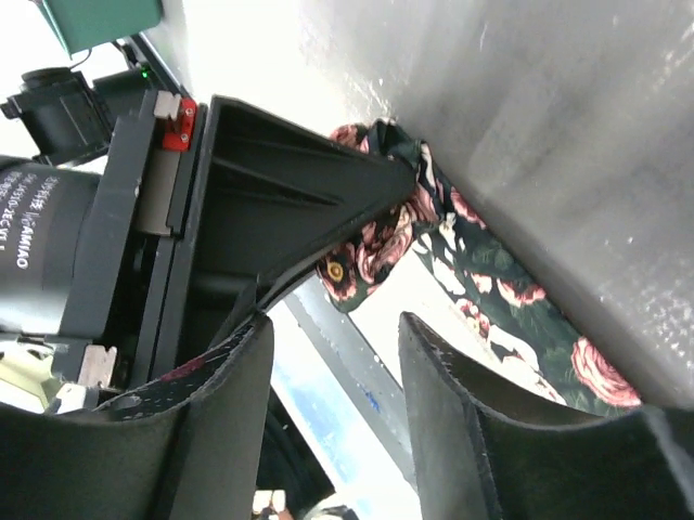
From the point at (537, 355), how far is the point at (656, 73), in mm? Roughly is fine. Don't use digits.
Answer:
ninety-eight millimetres
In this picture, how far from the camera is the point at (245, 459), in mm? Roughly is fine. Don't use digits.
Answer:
one hundred three millimetres
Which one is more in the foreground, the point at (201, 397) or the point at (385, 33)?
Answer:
the point at (201, 397)
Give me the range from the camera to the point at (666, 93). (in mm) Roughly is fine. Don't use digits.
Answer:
ninety-three millimetres
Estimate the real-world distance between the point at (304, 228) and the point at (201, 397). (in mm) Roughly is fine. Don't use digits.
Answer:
seventy-eight millimetres
